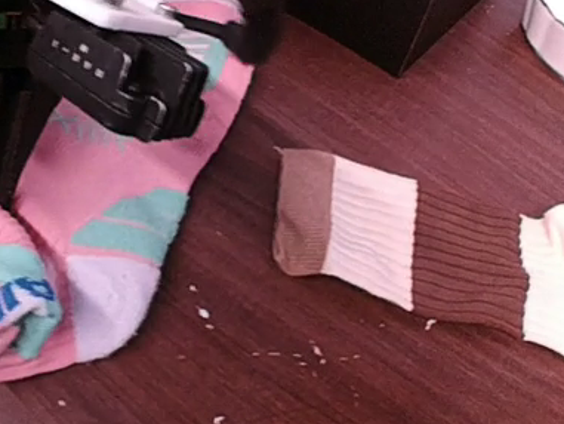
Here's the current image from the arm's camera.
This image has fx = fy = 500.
Say which is nearer to the lens: the spot at (19, 255) or the spot at (391, 150).
Options: the spot at (391, 150) | the spot at (19, 255)
the spot at (19, 255)
Need depth of the spot at (85, 217) from the camera.
Options: 17 inches | 8 inches
8 inches
The spot at (348, 107) is how far from the camera?
Options: 6 inches | 11 inches
11 inches
Who's farther from the camera here, the spot at (91, 369) or the spot at (467, 49)?
Options: the spot at (91, 369) | the spot at (467, 49)
the spot at (467, 49)
Report the point-to-point distance between the spot at (19, 255) and the spot at (348, 107).
Options: 8 inches | 15 inches | 30 inches | 4 inches
8 inches
How far into the scene is the spot at (302, 54), counting from the camera?
Options: 12 inches | 6 inches
12 inches
How far is the spot at (302, 54) to the spot at (391, 150)?
Options: 2 inches | 3 inches | 1 inch | 7 inches
3 inches
